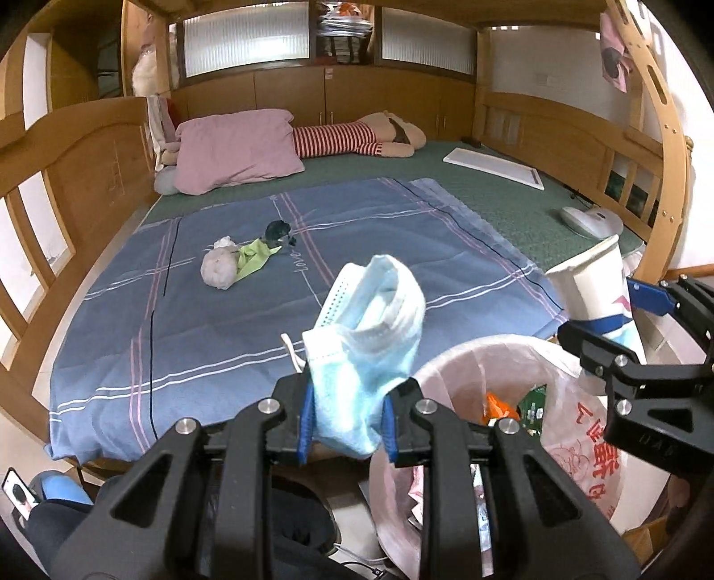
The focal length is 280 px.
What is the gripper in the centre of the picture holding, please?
A crumpled light-blue face mask
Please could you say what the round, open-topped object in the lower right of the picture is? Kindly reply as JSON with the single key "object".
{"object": "rubbish bin lined with a plastic bag"}
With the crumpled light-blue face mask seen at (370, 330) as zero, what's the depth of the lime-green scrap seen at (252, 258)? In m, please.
0.389 m
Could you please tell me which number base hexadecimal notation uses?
Base 16
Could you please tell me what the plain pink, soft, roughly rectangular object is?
It is a pillow.
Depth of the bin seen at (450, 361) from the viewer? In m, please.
0.257 m
